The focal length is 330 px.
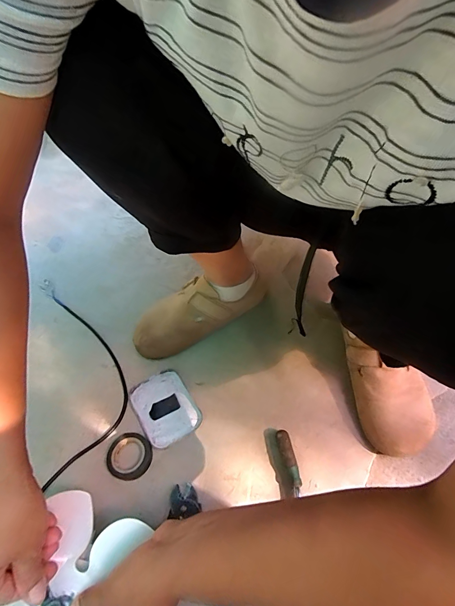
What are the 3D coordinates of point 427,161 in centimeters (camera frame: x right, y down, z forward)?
(8.3, -5.8, 13.9)

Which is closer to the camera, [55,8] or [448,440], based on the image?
[55,8]

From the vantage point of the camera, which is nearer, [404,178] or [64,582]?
[404,178]

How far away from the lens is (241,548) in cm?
22.8

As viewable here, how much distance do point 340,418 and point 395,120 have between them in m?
0.423

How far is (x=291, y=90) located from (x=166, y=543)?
326mm

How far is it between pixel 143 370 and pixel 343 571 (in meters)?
0.397

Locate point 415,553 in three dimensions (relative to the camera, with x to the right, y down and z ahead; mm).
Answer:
(94, 125, 167)

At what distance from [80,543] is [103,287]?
0.433m

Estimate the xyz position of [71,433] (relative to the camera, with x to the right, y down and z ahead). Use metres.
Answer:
(-0.220, 0.184, 0.471)

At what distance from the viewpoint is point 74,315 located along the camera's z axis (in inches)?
23.95

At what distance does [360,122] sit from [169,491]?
442mm

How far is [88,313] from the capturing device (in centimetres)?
61.7

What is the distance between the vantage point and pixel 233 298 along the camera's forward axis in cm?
53.5

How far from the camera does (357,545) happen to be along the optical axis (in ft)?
0.618

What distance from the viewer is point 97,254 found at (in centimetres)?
72.2

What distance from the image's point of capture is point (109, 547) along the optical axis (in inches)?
12.87

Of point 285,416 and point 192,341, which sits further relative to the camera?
point 192,341

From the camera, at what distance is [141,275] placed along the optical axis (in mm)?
669

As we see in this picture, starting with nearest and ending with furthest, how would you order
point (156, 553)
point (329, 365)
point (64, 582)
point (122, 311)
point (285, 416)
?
1. point (156, 553)
2. point (64, 582)
3. point (285, 416)
4. point (329, 365)
5. point (122, 311)

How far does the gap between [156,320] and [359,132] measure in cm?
43.1

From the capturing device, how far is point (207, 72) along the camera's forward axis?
0.174 metres

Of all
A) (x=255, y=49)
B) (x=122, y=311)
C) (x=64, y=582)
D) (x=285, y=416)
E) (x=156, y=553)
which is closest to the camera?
(x=255, y=49)
